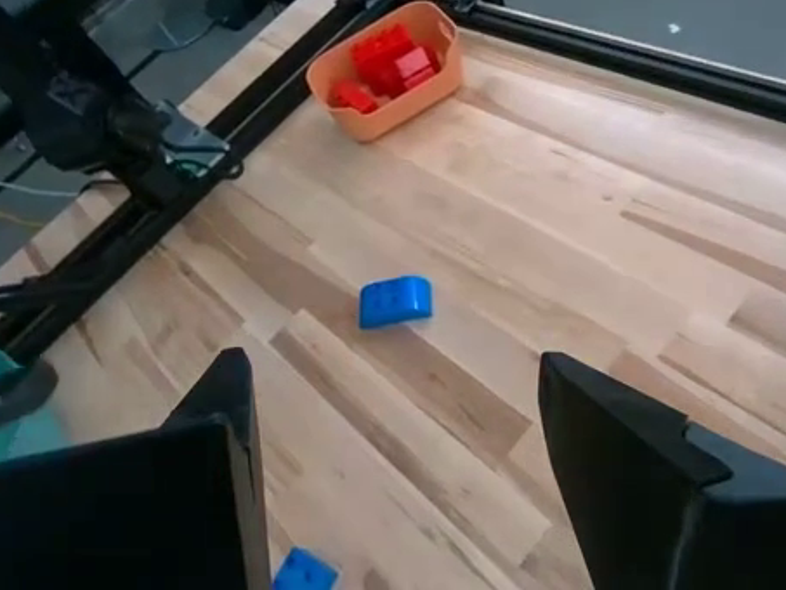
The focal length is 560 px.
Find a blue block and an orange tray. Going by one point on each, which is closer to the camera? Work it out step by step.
Blue block: pixel (394, 301), depth: about 46.2 cm
Orange tray: pixel (432, 28), depth: about 60.3 cm
Compare the depths: 46.2 < 60.3
Closer: blue block
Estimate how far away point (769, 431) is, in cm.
34.8
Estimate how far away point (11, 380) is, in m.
0.35
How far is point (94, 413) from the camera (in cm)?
53.2
